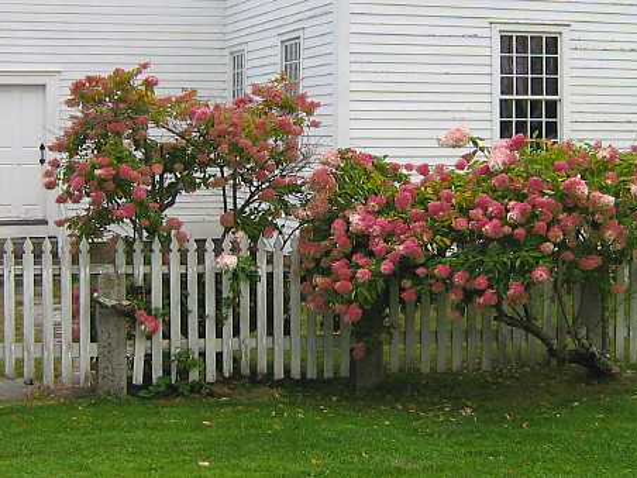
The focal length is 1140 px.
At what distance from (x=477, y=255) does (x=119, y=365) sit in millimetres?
2631

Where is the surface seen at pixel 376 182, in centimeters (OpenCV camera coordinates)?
(42, -41, 832)

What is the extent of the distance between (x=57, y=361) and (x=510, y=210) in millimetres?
4772

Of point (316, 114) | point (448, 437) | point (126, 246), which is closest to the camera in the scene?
point (448, 437)

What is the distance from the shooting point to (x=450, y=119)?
13532 mm

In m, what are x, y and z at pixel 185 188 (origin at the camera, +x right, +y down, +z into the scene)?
(-0.98, -0.37, 8.39)

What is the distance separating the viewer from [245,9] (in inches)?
615

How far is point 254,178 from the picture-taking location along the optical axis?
8564 mm

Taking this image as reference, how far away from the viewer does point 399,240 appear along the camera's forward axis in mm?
7556

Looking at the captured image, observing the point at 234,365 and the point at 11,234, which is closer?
the point at 234,365

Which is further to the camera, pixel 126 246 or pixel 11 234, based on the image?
pixel 11 234

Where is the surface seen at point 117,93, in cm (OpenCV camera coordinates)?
(-144, -104, 816)

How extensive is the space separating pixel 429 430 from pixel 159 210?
8.45 feet

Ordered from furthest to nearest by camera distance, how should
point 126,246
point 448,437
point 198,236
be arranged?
point 198,236 > point 126,246 > point 448,437

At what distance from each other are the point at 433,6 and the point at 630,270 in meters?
5.35

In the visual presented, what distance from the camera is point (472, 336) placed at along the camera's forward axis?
29.0ft

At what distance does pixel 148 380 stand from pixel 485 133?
262 inches

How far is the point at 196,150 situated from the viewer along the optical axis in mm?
8332

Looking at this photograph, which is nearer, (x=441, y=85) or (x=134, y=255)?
(x=134, y=255)

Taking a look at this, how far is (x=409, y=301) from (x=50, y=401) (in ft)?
8.85

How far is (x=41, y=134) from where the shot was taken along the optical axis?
53.3 ft

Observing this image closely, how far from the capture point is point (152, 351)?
323 inches

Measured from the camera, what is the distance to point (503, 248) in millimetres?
7570
